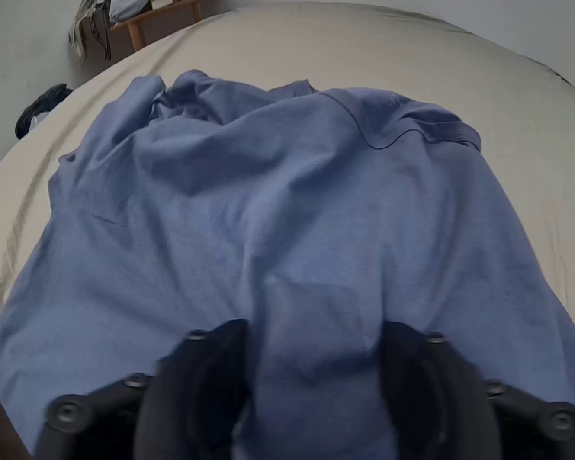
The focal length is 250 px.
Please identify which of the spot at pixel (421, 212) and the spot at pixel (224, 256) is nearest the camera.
The spot at pixel (421, 212)
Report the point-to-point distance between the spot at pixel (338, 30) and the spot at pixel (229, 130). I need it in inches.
18.8 inches
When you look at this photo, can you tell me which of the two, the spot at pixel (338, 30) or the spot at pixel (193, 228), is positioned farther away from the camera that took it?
The spot at pixel (338, 30)
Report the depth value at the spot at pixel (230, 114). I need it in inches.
7.5 inches
